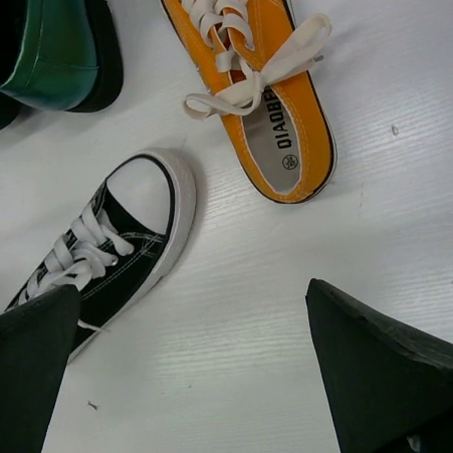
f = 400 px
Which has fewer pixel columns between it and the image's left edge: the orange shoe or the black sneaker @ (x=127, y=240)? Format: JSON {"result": "the black sneaker"}
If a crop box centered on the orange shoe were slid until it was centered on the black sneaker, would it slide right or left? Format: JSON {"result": "left"}
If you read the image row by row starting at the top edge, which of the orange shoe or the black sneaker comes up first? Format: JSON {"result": "the orange shoe"}
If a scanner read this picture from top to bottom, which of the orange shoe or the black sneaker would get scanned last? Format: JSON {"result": "the black sneaker"}
